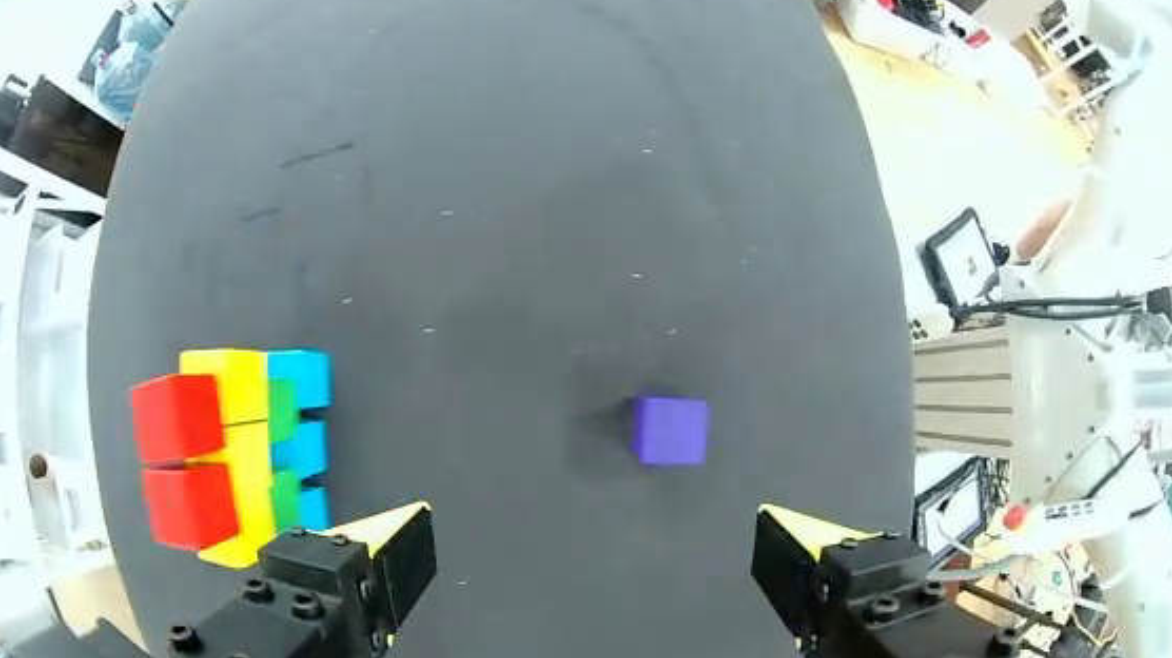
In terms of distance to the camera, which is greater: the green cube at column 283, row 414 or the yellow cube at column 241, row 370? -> The green cube is the more distant one.
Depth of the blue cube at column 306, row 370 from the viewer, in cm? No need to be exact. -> Approximately 20 cm.
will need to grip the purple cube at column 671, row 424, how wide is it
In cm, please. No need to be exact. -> 3 cm or so.
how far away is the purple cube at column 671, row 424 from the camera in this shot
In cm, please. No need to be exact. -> Looks like 20 cm.
